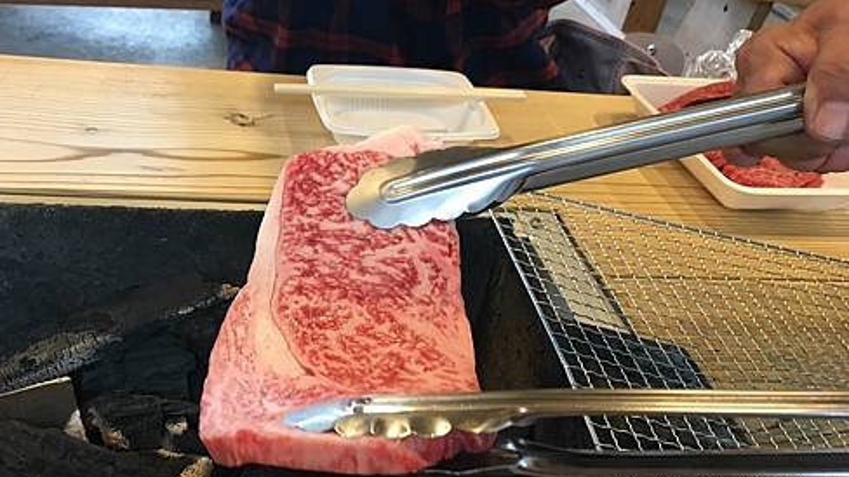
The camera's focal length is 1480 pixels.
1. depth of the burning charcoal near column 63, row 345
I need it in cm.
90.4
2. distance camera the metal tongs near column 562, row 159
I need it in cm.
79.2
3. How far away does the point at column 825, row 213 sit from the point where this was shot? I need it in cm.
109.4
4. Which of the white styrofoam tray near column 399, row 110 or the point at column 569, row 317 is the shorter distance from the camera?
point at column 569, row 317
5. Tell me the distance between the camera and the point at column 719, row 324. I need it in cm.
93.5
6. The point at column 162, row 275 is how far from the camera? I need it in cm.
94.8
